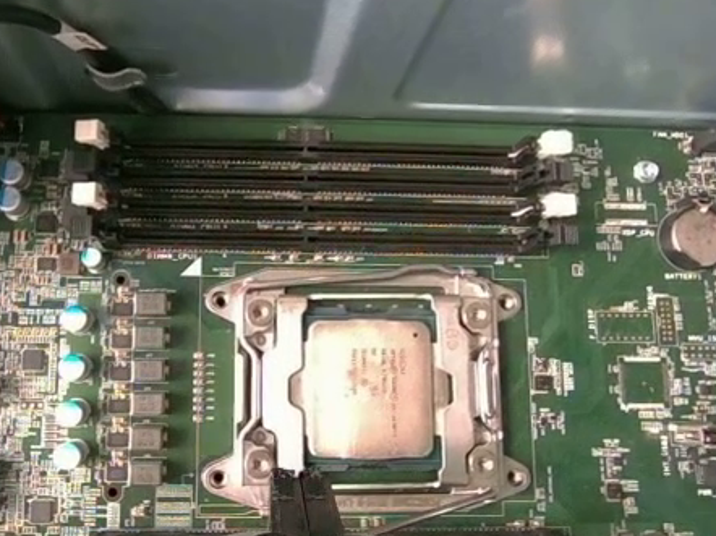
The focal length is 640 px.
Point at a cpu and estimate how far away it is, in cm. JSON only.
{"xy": [368, 389], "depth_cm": 20.0}
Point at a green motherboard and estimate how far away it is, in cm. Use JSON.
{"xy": [660, 373], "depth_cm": 21.3}
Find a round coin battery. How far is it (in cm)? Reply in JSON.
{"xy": [687, 232], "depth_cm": 21.4}
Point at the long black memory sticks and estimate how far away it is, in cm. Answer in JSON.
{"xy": [319, 183], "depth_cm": 21.4}
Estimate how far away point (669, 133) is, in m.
0.227
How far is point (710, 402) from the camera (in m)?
0.212
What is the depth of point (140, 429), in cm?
19.6
